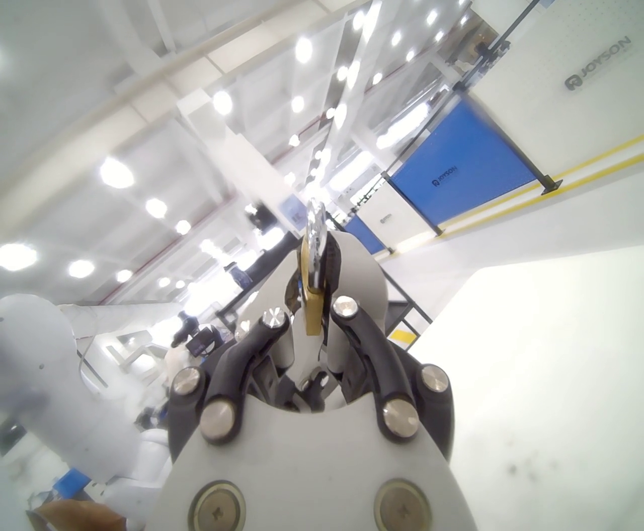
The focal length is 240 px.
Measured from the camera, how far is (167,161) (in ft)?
12.25

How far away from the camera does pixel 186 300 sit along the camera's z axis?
21.219ft

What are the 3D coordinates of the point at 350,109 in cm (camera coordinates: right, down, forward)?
(73.0, -318.1, 512.9)

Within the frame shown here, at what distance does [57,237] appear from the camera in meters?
3.28

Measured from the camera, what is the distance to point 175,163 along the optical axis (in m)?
3.87

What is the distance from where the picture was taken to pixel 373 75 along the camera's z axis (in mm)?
5093

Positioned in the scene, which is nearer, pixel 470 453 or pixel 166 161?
pixel 470 453

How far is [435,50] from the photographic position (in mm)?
5281

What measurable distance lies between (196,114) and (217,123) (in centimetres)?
31.0

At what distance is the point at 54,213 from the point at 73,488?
10.774ft

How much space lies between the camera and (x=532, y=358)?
0.35 meters

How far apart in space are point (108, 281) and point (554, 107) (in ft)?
22.57

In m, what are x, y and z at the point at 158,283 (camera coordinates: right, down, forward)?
(-3.842, 0.661, 5.811)

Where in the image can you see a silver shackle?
(315, 225)

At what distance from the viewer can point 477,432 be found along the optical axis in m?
0.33

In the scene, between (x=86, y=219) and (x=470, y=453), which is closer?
(x=470, y=453)

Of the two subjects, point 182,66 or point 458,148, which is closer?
point 458,148

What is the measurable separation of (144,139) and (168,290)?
4135 millimetres
